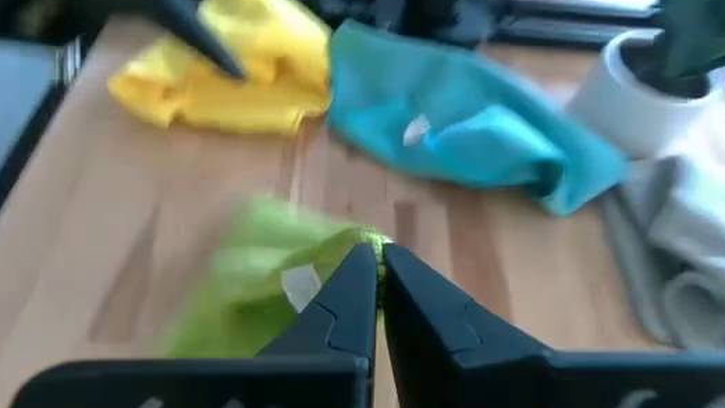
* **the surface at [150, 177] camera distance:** 14.7 inches
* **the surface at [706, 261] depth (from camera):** 13.1 inches
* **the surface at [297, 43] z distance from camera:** 16.6 inches
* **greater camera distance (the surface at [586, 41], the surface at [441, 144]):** the surface at [586, 41]
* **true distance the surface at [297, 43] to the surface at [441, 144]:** 6.6 inches
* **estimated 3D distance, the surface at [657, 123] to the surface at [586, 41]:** 6.7 inches
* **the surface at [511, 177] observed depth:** 14.8 inches
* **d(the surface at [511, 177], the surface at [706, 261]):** 5.6 inches
